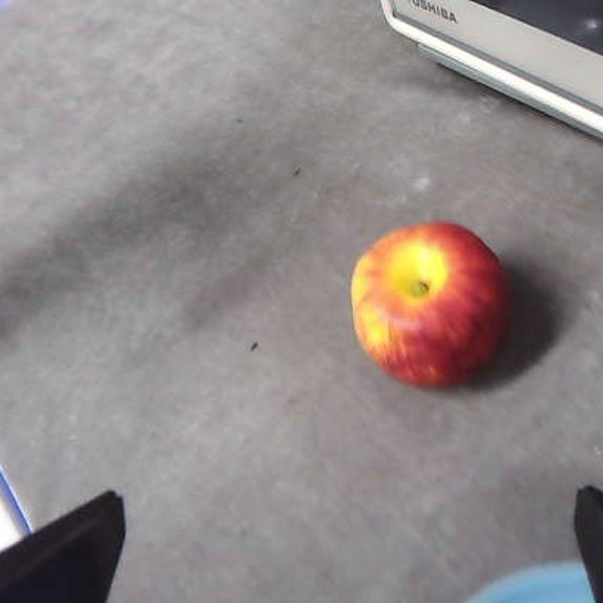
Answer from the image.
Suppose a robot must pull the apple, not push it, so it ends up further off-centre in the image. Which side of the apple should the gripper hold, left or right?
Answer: Right.
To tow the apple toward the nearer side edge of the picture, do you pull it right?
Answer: Yes.
